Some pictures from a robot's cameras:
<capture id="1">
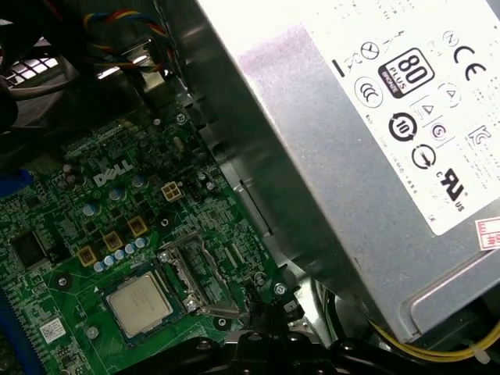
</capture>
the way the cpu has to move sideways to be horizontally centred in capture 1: right.
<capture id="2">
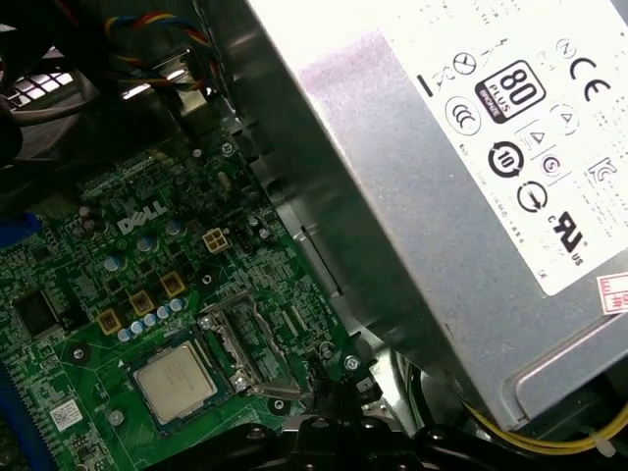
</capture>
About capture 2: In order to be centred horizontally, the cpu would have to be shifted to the right.
